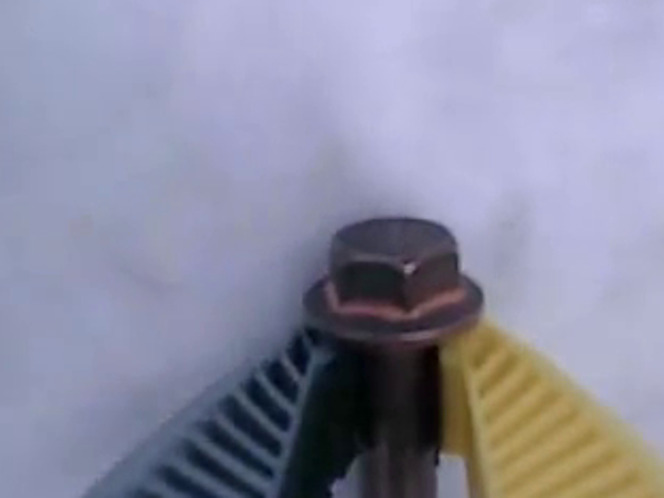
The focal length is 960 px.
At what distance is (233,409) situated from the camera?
0.355 ft

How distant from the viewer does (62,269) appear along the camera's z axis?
127 millimetres

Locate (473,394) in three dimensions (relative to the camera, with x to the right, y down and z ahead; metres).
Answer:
(0.016, 0.016, 0.106)

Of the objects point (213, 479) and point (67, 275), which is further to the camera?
point (67, 275)

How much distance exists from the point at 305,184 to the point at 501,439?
1.61 inches

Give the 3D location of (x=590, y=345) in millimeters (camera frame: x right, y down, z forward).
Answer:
(34, 13, 123)

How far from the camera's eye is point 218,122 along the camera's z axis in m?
0.120

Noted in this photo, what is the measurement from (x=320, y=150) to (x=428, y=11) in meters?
0.022

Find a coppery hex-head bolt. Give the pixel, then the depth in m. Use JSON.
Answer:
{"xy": [392, 269], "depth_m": 0.109}

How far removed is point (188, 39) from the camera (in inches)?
4.64

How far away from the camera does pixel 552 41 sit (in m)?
0.114

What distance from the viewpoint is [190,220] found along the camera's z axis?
124 mm

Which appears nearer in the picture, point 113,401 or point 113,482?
point 113,482

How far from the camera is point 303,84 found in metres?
0.118

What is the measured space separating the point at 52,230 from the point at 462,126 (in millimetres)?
53

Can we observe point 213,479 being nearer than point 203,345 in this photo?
Yes

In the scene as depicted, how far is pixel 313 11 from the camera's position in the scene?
0.116 metres

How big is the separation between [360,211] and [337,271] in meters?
0.011
